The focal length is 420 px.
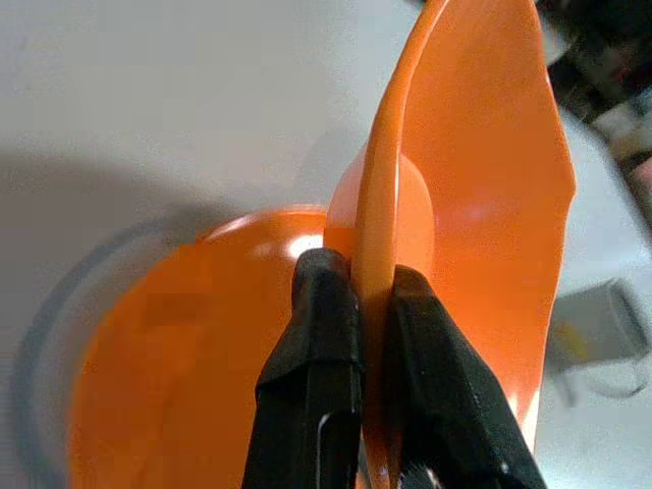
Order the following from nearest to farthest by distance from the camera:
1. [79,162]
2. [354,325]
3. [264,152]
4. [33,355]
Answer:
[354,325]
[33,355]
[79,162]
[264,152]

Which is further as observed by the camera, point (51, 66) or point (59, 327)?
point (51, 66)

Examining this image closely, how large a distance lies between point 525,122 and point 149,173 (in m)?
0.186

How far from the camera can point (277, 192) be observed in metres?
0.264

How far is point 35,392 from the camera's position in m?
0.151

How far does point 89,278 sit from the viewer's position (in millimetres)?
178

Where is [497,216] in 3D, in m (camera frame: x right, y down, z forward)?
(0.083, -0.013, 0.206)

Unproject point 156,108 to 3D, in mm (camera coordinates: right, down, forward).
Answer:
(-101, -77, 237)

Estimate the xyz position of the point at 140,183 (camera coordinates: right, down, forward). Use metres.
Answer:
(-0.098, -0.030, 0.211)

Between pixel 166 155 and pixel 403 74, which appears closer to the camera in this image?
pixel 403 74

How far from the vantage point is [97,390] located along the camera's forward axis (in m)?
0.163

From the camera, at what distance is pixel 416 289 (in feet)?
0.253

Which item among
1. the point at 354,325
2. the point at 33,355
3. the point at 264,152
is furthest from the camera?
the point at 264,152

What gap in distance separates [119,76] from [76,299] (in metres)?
0.131

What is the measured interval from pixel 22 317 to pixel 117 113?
4.58 inches

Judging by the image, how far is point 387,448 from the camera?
7.2 centimetres

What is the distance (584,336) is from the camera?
0.402m

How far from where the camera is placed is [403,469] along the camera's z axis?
0.065 meters

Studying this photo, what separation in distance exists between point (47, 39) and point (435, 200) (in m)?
0.214

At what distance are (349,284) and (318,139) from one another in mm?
253

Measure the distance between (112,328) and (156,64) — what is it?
0.164m

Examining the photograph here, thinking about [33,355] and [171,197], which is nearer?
[33,355]

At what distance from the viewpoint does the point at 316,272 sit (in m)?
0.080
